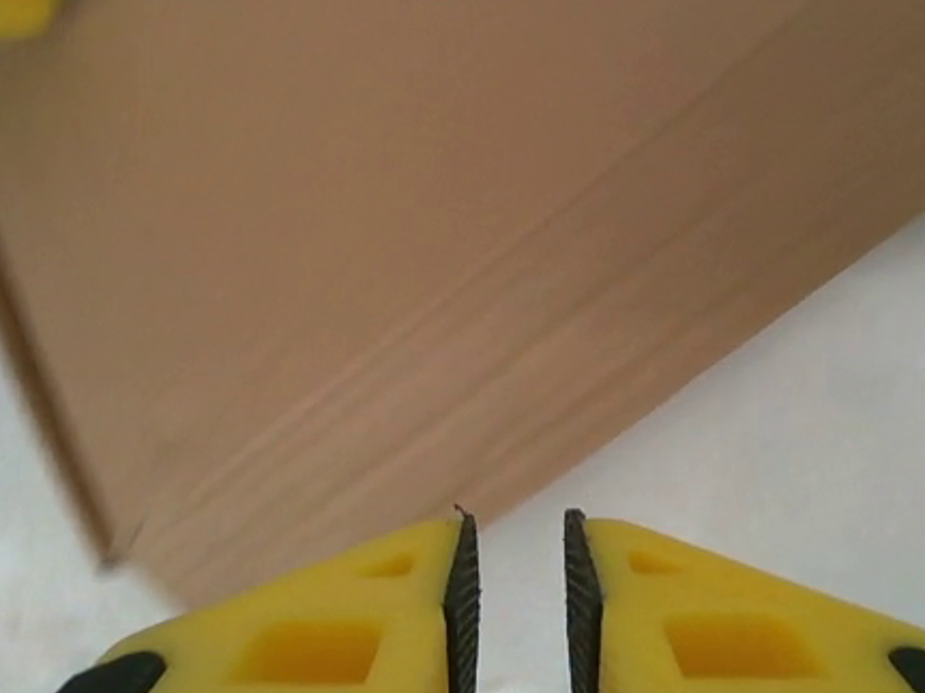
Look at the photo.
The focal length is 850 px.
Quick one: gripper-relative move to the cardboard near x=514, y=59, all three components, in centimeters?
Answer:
0.1 cm to the left, then 2.6 cm up, then 12.0 cm forward
